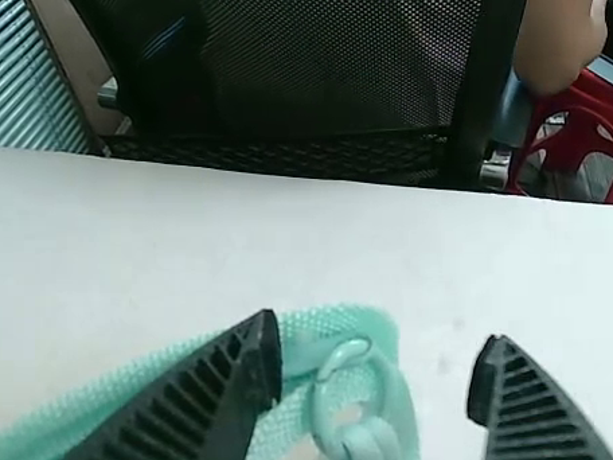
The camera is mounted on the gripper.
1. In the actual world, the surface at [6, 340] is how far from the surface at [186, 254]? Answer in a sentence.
The estimated distance from the surface at [186, 254] to the surface at [6, 340] is 3.7 inches.
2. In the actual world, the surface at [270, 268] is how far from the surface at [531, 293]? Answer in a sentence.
The estimated distance from the surface at [531, 293] to the surface at [270, 268] is 5.0 inches.
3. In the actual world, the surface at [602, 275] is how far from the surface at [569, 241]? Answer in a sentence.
The estimated distance from the surface at [569, 241] to the surface at [602, 275] is 0.9 inches.
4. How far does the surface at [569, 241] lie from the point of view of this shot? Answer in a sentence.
From where the picture was taken, the surface at [569, 241] is about 12.2 inches away.
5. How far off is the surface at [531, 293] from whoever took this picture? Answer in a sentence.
From the lens, the surface at [531, 293] is about 11.7 inches away.
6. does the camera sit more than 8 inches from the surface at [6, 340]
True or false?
true
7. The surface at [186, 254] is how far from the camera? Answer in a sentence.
The z-distance from the camera to the surface at [186, 254] is 12.1 inches.
